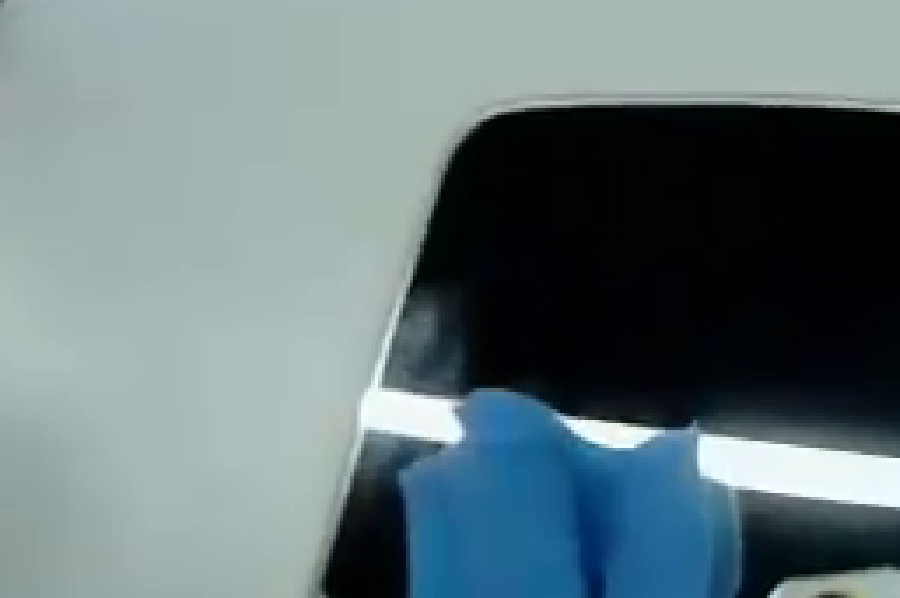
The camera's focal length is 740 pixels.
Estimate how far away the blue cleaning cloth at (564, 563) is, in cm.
12.1
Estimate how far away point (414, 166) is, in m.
0.203
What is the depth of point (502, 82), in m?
0.200
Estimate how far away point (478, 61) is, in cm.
20.8
